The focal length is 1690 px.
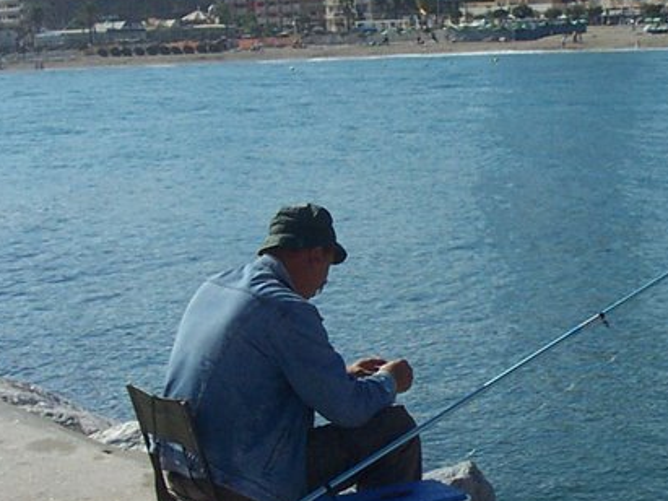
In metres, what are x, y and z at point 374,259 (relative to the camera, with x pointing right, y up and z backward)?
(0.59, -0.13, -24.48)

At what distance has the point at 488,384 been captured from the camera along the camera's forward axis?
5.78 meters

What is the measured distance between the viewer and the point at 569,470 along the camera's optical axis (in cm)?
1221

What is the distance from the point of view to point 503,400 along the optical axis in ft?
47.5

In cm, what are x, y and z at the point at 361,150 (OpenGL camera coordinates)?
(80, 285, -4866)

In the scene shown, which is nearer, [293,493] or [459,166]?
[293,493]

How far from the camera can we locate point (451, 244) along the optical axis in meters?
26.0

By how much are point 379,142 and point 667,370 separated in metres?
36.5

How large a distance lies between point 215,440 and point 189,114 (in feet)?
231

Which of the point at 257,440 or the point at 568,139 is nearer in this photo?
the point at 257,440

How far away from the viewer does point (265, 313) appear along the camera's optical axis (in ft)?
15.6

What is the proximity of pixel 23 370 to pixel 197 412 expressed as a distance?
1214 centimetres

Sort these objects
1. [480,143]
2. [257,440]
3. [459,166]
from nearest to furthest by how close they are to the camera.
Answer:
1. [257,440]
2. [459,166]
3. [480,143]

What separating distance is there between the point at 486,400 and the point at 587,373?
170cm

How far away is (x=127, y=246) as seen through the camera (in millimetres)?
27691

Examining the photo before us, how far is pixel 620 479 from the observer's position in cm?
1194

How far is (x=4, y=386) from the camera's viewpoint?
1062 centimetres

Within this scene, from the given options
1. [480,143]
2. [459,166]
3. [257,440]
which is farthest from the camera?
[480,143]

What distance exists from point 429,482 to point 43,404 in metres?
5.99

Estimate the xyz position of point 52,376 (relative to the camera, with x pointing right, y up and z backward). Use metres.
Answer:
(-2.63, -1.19, -16.25)

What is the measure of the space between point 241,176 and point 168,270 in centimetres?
1794

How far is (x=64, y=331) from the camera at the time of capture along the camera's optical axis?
63.0ft
